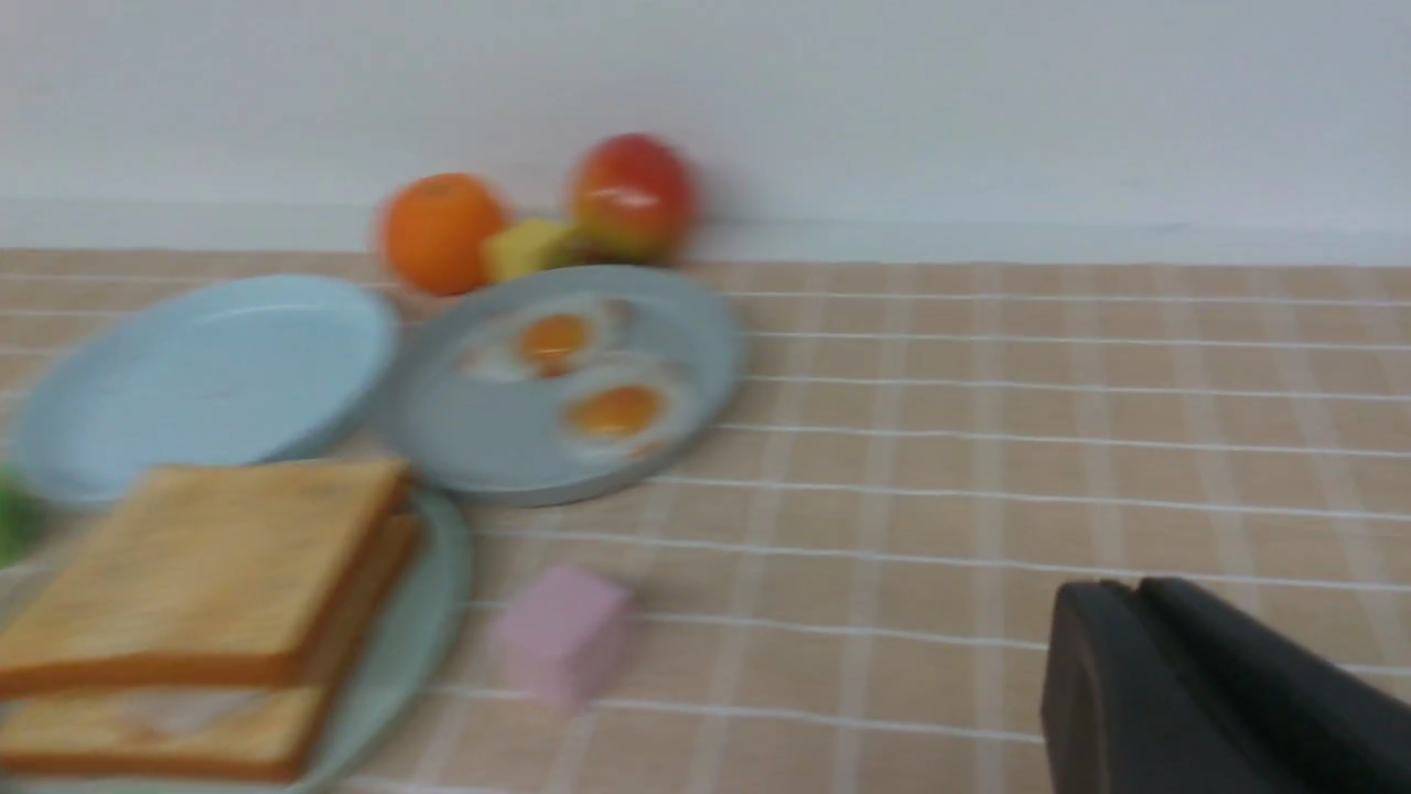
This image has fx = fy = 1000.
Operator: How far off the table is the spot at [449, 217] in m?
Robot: 0.048 m
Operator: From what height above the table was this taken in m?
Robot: 0.316 m
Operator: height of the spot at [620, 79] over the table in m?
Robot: 0.090 m
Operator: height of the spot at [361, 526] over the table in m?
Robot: 0.045 m
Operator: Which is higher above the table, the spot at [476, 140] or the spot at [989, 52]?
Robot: the spot at [989, 52]
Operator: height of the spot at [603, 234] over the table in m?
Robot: 0.034 m
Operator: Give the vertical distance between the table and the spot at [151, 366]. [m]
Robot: 0.000 m
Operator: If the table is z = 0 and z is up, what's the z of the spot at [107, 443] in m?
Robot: 0.000 m
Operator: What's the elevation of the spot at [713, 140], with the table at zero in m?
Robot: 0.052 m
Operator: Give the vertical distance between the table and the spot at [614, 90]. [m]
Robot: 0.083 m
